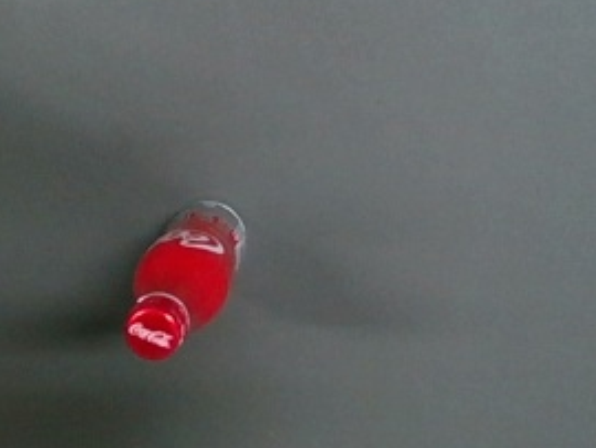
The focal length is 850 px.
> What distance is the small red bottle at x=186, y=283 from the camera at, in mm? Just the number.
449
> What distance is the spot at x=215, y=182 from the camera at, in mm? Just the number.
579
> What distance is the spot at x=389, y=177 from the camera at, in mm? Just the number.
577
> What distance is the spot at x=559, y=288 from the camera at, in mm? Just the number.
594
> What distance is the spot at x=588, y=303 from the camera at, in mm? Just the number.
596
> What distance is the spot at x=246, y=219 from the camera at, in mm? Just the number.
584
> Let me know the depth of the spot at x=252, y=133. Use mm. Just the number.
571
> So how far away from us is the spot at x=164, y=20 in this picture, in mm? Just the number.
554
